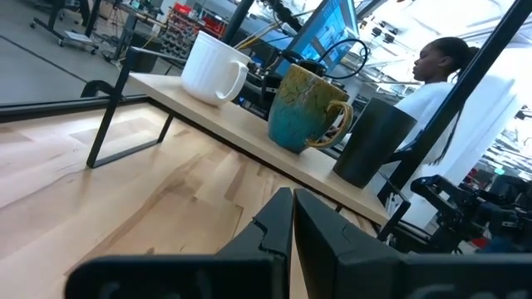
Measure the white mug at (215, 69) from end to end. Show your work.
Actual size ≈ 9.3 cm
Edges: (200, 100), (227, 46)
Size in pixels = √((227 − 200)² + (100 − 46)²) = 60 px
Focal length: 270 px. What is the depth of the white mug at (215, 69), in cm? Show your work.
Depth = focal length × actual size / size in pixels = 270 × 9.3 / 60 = 41.9 cm
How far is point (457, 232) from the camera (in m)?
0.79
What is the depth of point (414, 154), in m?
0.73
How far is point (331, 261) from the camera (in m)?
0.06
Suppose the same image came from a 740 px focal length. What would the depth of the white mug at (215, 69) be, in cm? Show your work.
Depth = focal length × actual size / size in pixels = 740 × 9.3 / 60 = 114.7 cm
